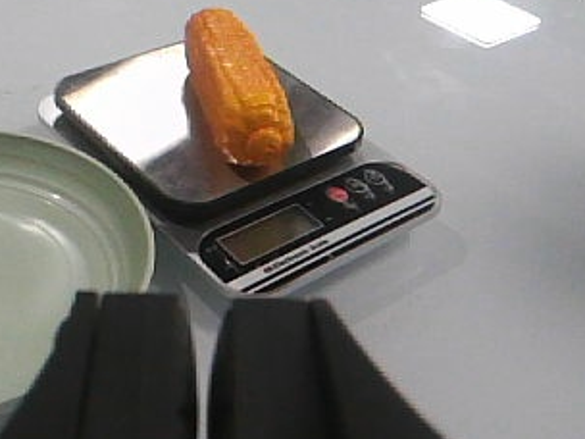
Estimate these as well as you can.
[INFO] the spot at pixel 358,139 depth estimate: 53.7 cm.
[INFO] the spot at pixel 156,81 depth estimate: 55.6 cm.
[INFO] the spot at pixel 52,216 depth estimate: 49.2 cm.
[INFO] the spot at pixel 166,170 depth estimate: 48.8 cm.
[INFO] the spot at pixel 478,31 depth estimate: 74.2 cm.
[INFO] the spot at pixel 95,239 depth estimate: 47.9 cm.
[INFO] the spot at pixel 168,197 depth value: 47.2 cm.
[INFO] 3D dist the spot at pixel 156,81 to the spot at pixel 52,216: 11.3 cm.
